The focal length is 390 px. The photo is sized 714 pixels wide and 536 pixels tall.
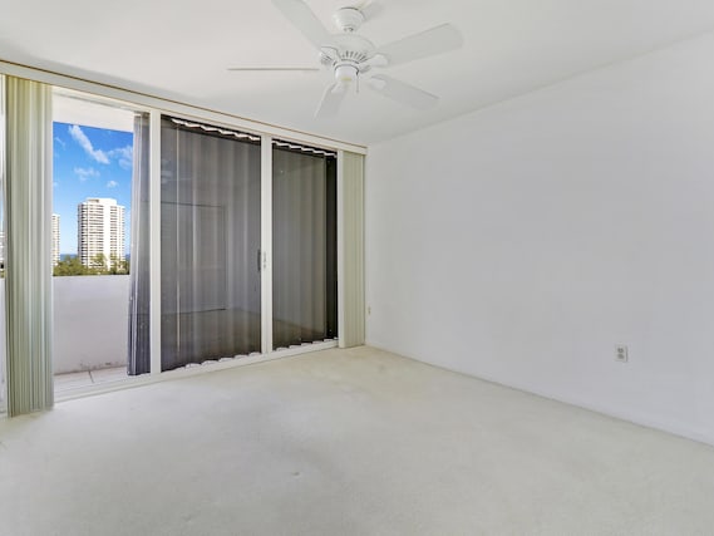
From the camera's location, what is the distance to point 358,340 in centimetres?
472

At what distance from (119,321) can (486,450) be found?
3.66 metres

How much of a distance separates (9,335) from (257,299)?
1.94 meters

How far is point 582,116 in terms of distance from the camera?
9.28 feet

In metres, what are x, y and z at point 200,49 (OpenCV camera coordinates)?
(-0.99, -1.37, 2.41)

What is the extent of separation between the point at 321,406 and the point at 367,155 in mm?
3055

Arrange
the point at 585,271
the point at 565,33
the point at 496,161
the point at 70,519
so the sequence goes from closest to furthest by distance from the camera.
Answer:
the point at 70,519, the point at 565,33, the point at 585,271, the point at 496,161

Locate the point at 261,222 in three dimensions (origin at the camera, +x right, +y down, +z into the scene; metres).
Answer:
(-0.99, -0.47, 3.99)

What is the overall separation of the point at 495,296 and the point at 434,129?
176 cm

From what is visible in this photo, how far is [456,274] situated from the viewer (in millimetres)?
3737

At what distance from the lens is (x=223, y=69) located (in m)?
2.68

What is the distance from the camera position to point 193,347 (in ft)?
11.8

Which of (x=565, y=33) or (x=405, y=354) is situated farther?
(x=405, y=354)

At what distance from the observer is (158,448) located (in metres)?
2.21

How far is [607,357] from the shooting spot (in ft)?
9.01

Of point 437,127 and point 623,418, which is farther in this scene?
point 437,127

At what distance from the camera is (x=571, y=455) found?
218 centimetres

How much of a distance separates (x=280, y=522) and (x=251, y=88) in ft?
9.37

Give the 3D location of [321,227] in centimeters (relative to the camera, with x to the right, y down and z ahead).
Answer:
(-42, -48, 456)

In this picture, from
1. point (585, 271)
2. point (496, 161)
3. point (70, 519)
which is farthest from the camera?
point (496, 161)

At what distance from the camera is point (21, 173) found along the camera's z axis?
2.65 metres

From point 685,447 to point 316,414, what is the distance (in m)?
2.24

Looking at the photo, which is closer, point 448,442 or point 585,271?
point 448,442
